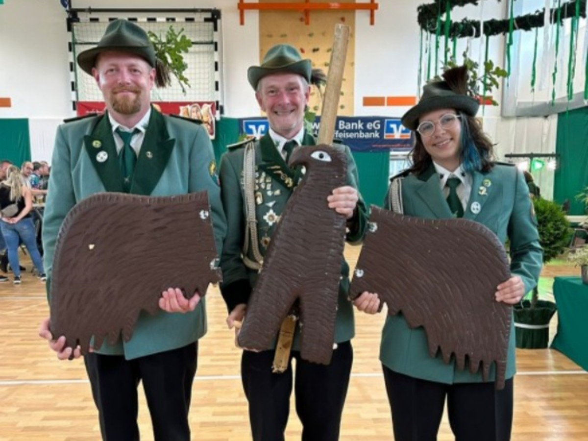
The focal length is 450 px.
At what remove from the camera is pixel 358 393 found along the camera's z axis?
8.28ft

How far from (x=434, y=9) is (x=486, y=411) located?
19.8 feet

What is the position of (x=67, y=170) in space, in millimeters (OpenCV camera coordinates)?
(-631, -139, 1244)

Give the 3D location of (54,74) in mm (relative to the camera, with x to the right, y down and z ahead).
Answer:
(-4812, -2930, 8977)

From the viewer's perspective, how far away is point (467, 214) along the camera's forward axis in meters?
1.24

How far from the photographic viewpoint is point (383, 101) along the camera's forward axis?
30.1 ft

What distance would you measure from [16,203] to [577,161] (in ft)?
29.0

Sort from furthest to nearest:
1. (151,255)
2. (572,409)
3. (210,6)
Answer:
(210,6)
(572,409)
(151,255)

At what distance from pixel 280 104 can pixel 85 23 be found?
9.14m

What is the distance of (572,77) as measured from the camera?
18.7 ft

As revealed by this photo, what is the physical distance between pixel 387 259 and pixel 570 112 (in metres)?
8.75

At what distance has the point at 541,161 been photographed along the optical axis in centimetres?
855

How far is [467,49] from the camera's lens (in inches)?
139

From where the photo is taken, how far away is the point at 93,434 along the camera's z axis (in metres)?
2.15

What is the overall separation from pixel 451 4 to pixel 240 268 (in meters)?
5.14

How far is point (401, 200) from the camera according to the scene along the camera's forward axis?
4.24 ft

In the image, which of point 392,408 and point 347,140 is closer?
point 392,408

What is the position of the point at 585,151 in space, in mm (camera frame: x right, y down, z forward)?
(5105, -1204, 7812)

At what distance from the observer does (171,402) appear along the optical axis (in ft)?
4.08

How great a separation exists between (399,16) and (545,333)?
25.1ft

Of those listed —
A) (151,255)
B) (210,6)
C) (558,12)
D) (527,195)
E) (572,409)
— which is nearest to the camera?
(151,255)

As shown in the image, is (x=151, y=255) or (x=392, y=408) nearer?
(x=151, y=255)
